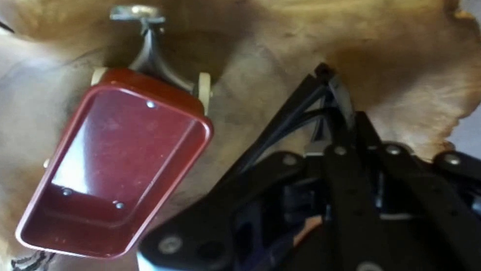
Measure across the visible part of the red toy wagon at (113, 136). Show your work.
Actual span ~ 5.1 cm
Opposite edges: (71, 118), (188, 170)
Apparent span = sqrt((188 - 71)**2 + (170 - 118)**2) = 128 px
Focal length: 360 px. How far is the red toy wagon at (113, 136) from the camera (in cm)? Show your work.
Depth = focal length * actual span / apparent span = 360 * 5.1 / 128 = 14.3 cm
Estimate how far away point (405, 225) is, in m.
0.094
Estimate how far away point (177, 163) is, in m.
0.159
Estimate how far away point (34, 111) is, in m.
0.179
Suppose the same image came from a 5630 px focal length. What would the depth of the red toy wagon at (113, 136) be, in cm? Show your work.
Depth = focal length * actual span / apparent span = 5630 * 5.1 / 128 = 224.3 cm
